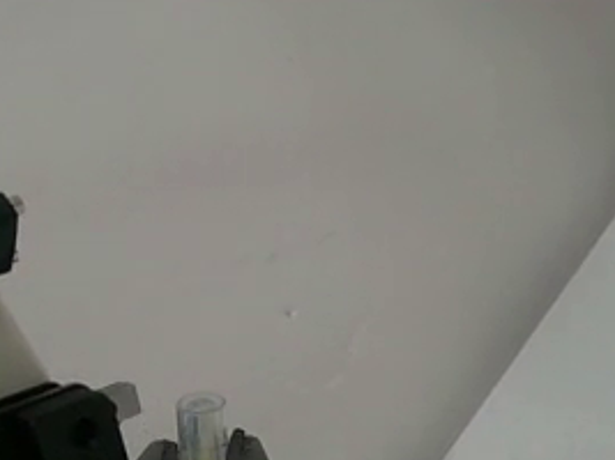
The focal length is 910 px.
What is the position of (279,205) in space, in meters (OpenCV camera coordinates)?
(-0.024, -0.018, 0.760)

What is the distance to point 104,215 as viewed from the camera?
2.379 ft

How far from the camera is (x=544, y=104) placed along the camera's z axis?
0.82 metres

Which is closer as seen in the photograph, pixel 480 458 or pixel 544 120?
pixel 480 458

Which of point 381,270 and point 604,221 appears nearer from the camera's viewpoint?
point 381,270

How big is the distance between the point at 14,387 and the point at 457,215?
0.60 m

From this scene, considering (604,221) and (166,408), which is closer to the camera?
(166,408)

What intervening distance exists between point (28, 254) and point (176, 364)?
0.15 m

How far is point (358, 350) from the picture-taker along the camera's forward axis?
2.535 ft

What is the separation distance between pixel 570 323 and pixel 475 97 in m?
0.21

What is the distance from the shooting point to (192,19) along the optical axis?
2.449ft

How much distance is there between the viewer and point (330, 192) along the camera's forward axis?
0.77 m

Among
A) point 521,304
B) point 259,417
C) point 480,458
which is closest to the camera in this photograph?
point 480,458

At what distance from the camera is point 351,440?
769 millimetres

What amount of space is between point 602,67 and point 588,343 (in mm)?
268

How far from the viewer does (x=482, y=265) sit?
801 mm

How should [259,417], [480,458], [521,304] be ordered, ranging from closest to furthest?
[480,458] < [259,417] < [521,304]

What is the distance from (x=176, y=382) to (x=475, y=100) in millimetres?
349

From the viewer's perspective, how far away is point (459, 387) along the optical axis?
79.3 centimetres

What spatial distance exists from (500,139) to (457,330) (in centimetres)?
16.8

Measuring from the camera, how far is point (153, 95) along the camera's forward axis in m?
0.74

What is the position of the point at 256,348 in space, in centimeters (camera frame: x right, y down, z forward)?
(-4.3, 9.9, 75.2)

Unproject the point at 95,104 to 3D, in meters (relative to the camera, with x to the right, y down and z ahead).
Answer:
(-0.168, -0.098, 0.726)
